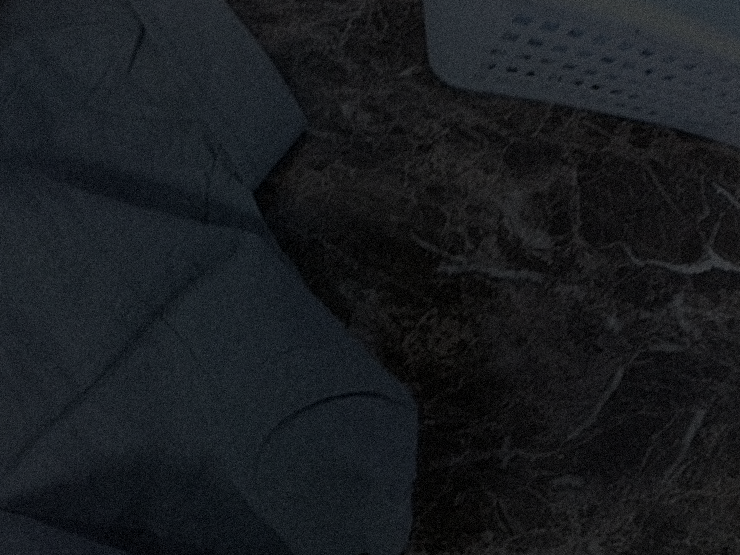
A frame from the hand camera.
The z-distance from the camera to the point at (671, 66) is 16.6 centimetres.
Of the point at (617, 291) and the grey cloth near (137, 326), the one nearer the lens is the grey cloth near (137, 326).
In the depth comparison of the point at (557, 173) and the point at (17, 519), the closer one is the point at (17, 519).
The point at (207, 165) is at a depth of 19.8 centimetres.
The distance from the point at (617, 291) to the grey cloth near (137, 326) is 19.9 centimetres.
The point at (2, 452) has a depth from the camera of 12.8 centimetres.
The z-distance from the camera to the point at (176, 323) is 15.7 centimetres.
